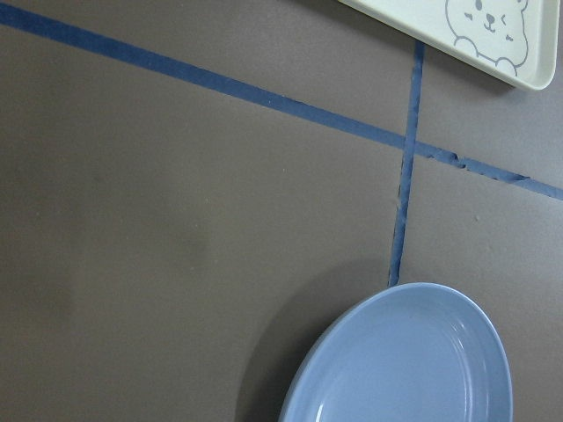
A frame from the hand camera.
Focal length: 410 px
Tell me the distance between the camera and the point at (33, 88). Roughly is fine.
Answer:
Around 19 cm.
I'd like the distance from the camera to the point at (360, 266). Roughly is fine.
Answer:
Roughly 27 cm from the viewpoint.
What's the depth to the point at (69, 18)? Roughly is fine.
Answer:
20 cm.
